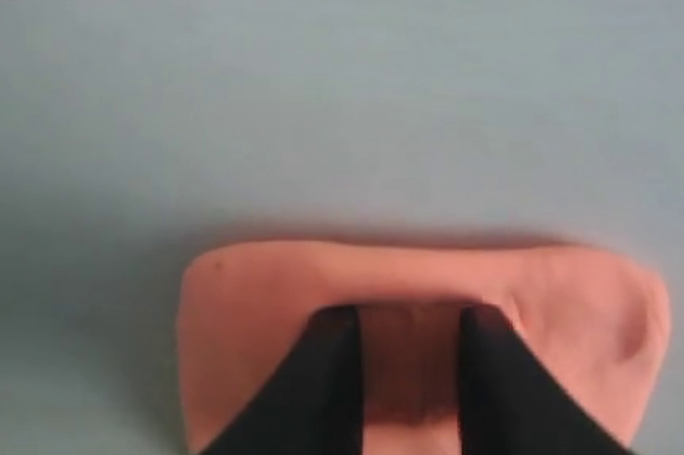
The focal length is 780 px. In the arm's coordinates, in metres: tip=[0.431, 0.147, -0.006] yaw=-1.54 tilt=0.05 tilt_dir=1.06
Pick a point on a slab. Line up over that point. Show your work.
Slab: pixel (573, 308)
Going straight down, the gripper lands at: (414, 362)
Offset right in the picture ~ 0.024 m
Offset up in the picture ~ 0.008 m
Picture right, in the arm's axes = (cos(yaw), sin(yaw)) = (cos(-1.54), sin(-1.54)) = (0.031, -1.000)
Picture up, in the arm's axes = (-sin(yaw), cos(yaw)) = (1.000, 0.031)
Move = offset right * picture right + offset up * picture up = 0.024 * (0.031, -1.000) + 0.008 * (1.000, 0.031) = (0.009, -0.024) m
Target = tip + move = (0.431, 0.147) + (0.009, -0.024) = (0.440, 0.123) m
Distance to move = sqrt(0.009**2 + (-0.024)**2) = 0.026 m
Lined up before moving (within 0.02 m)? 0.026 >= 0.02, so no
